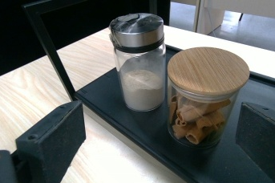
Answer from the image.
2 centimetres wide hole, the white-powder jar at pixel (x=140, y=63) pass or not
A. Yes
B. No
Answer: B
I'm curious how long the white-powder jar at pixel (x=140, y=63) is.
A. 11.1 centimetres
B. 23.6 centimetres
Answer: A
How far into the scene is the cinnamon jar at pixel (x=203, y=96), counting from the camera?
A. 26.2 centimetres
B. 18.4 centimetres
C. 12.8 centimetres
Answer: C
